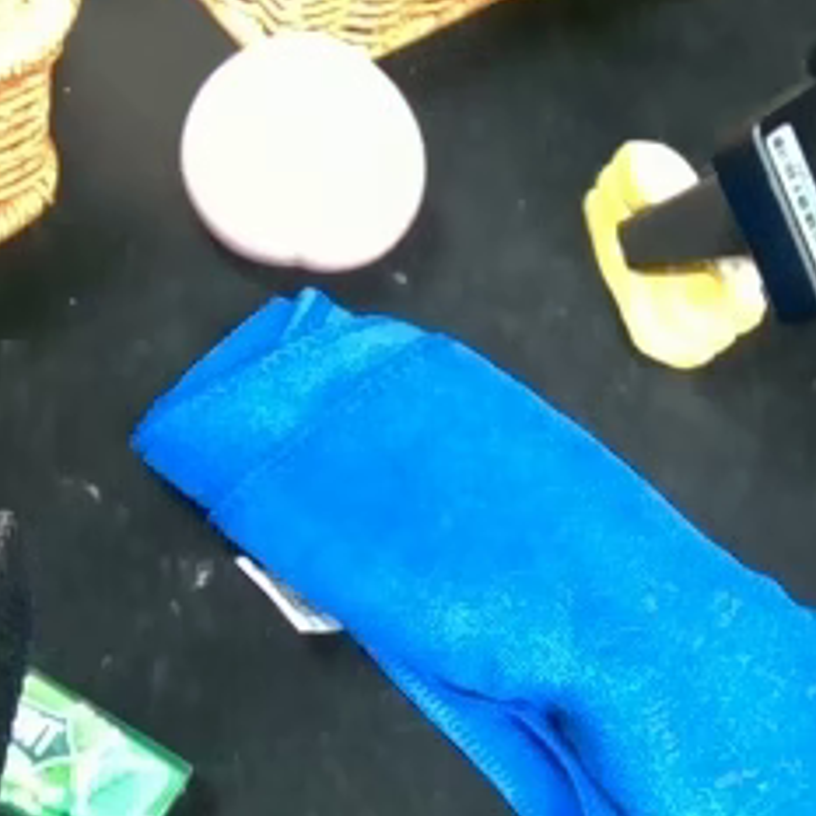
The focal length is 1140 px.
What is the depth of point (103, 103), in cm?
34.6
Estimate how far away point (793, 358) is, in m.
0.38
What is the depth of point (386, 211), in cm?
33.0
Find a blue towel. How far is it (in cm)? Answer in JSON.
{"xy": [677, 712], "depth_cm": 25.9}
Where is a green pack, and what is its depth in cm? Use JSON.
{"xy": [92, 782], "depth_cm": 25.4}
